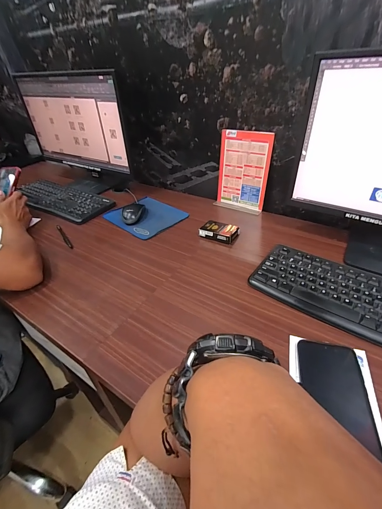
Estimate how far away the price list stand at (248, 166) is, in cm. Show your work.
Edge pixels: (249, 130), (235, 209)
Actual size across the line of sight ≈ 22.9 cm
Size in pixels = √((249 − 235)² + (209 − 130)²) = 80 px
Focal length ≈ 250 px
Distance from the camera = focal length × actual size / size in pixels = 250 × 22.9 / 80 = 71.6 cm
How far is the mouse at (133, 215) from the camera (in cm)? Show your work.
Edge pixels: (121, 211), (145, 211)
Actual size across the line of sight ≈ 7.1 cm
Size in pixels = 145 − 121 = 24 px
Distance from the camera = focal length × actual size / size in pixels = 250 × 7.1 / 24 = 74.0 cm
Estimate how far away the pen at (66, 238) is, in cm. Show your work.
Edge pixels: (57, 225), (71, 249)
Actual size across the line of sight ≈ 7.8 cm
Size in pixels = √((71 − 57)² + (249 − 225)²) = 28 px
Distance from the camera = focal length × actual size / size in pixels = 250 × 7.8 / 28 = 69.6 cm
